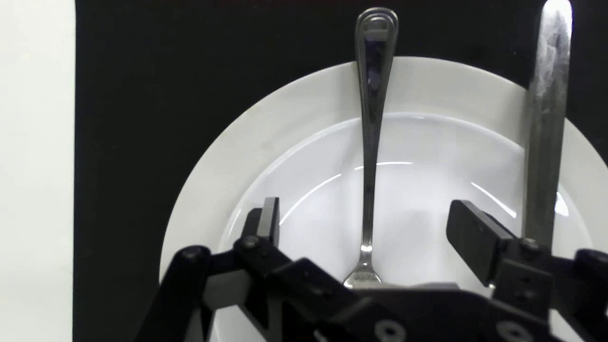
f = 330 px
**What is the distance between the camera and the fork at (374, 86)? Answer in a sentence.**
The fork at (374, 86) is at a depth of 155 millimeters.

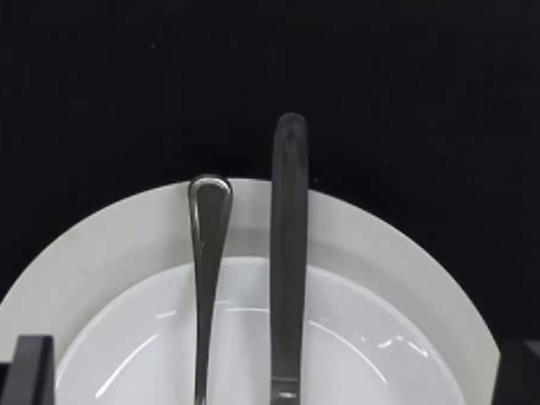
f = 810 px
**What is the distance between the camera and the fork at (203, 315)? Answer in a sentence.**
The fork at (203, 315) is at a depth of 355 millimeters.

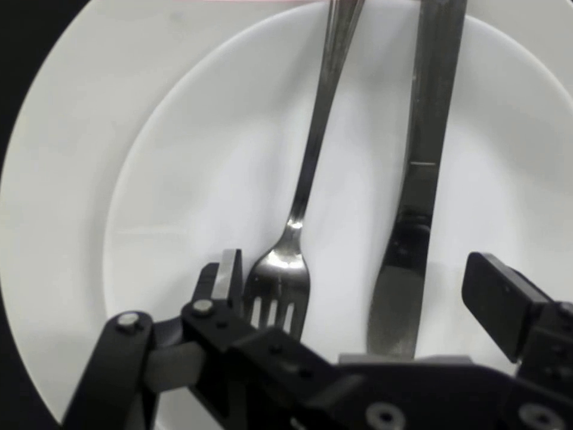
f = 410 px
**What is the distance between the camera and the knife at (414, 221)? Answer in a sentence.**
The knife at (414, 221) is at a depth of 162 millimeters.

